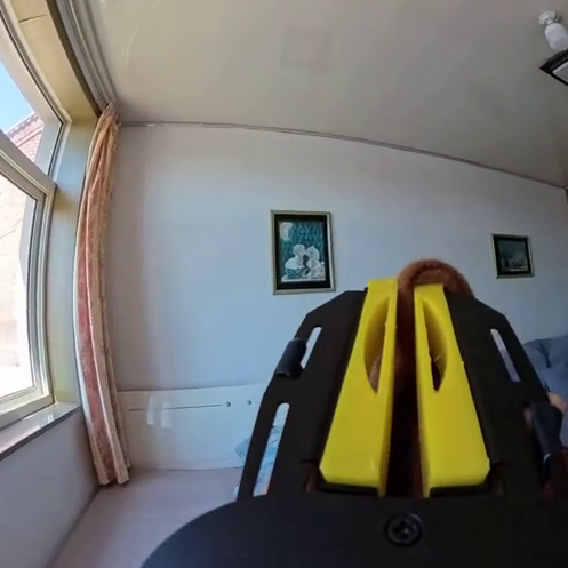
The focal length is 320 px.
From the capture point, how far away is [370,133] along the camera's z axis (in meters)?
2.835

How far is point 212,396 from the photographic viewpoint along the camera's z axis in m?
2.384

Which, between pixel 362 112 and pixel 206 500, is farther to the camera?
pixel 362 112

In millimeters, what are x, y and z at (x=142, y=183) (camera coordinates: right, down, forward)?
(-1247, -821, 2631)

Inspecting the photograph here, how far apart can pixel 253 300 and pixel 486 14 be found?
8.569ft

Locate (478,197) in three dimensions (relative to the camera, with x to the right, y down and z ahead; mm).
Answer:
(2114, -1003, 3056)

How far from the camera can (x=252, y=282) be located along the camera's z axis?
8.617 ft

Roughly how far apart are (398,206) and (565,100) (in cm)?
188.7

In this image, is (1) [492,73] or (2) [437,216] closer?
(1) [492,73]

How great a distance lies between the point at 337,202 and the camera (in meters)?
2.831

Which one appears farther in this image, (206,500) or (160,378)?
(160,378)

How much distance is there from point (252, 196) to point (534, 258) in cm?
329.3

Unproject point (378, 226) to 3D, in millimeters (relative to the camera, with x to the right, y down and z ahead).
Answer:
(854, -530, 2841)

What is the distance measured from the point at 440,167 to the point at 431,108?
872 mm

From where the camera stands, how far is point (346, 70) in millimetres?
2056

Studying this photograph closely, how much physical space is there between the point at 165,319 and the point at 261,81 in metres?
1.935

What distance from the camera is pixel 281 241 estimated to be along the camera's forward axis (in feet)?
8.904

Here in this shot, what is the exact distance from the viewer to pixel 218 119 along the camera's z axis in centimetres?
274.1

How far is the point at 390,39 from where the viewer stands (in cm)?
169.2

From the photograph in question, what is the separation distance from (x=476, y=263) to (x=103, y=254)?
3.405 metres

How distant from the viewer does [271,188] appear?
277.8 cm
